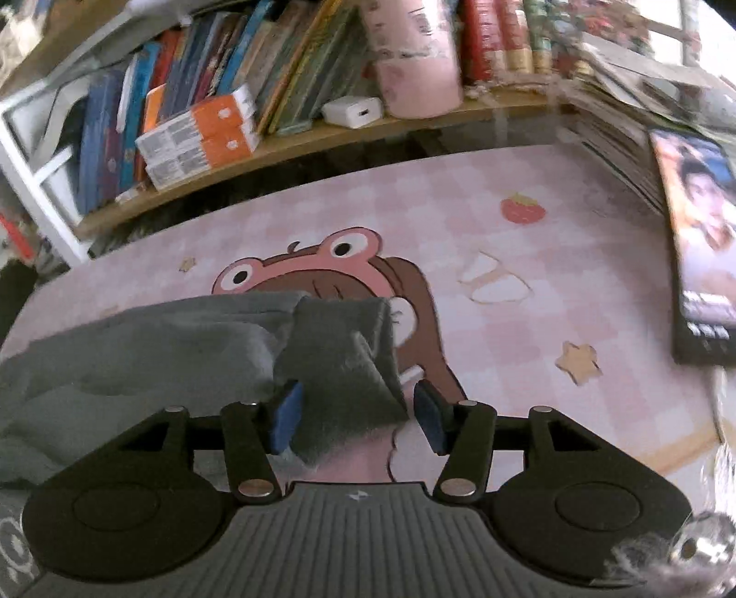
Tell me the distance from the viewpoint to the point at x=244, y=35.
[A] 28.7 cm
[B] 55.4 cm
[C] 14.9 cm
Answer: A
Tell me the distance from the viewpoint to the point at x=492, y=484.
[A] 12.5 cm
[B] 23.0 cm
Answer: A
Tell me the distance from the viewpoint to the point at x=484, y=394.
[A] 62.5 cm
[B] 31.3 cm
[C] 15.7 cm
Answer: C
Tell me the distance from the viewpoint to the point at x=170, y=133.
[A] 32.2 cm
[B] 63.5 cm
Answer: A
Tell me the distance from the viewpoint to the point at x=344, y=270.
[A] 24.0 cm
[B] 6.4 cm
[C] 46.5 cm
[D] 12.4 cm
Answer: A
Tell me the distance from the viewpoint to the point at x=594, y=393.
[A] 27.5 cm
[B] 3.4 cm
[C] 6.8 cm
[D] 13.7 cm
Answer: D
